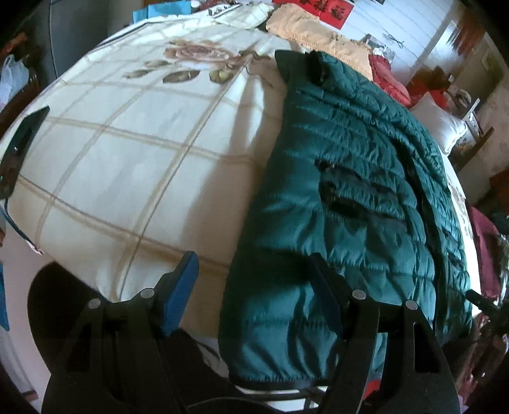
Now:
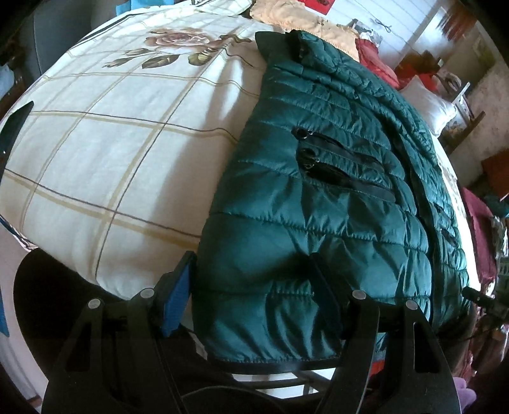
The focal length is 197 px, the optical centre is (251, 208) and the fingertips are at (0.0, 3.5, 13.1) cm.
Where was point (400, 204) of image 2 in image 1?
[411, 234]
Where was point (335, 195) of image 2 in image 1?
[354, 228]
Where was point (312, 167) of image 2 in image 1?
[333, 201]
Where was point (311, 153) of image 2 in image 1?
[333, 186]
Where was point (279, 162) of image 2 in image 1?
[304, 196]
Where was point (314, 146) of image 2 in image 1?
[335, 179]
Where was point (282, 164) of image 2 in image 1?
[307, 198]
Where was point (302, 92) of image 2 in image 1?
[323, 119]
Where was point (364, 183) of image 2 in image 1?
[379, 215]
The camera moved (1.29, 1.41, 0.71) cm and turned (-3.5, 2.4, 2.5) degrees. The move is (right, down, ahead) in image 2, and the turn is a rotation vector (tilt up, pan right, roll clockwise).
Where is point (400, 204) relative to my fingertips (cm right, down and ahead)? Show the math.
Same point in image 1: (411, 234)
Lens distortion: too large to triangulate
Depth ≈ 15.3 cm
Right of the camera ≈ 14.7 cm
Down from the camera ≈ -0.4 cm
Offset = (right, down, depth) - fingertips = (14.7, -0.4, 15.3) - (0.0, 3.5, 13.1) = (14.7, -3.9, 2.2) cm
Between the fingers? no
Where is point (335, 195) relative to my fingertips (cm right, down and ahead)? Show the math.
Same point in image 1: (354, 228)
Lens distortion: too large to triangulate
Depth ≈ 13.7 cm
Right of the camera ≈ 6.3 cm
Down from the camera ≈ -1.0 cm
Offset = (right, down, depth) - fingertips = (6.3, -1.0, 13.7) - (0.0, 3.5, 13.1) = (6.3, -4.5, 0.6) cm
Between the fingers? no
